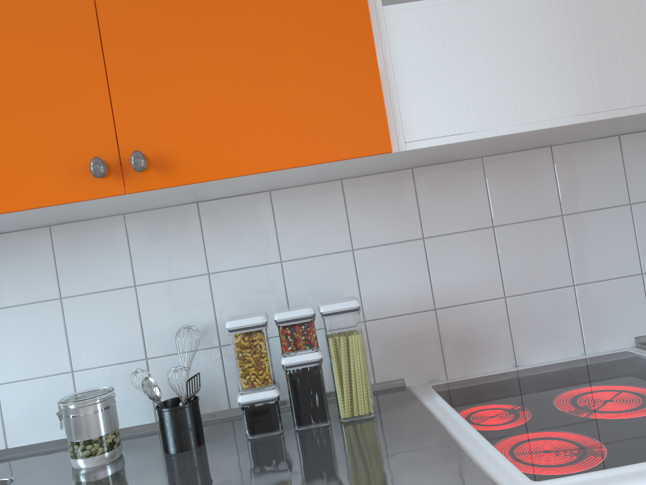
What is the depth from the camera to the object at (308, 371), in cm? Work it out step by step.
Edge pixels: (237, 378), (365, 357)
True size across the line of sight ≈ 29.3 cm
Size in pixels = √((365 − 237)² + (378 − 357)²) = 130 px
Focal length ≈ 560 px
Distance = focal length × true size / size in pixels = 560 × 29.3 / 130 = 126.2 cm
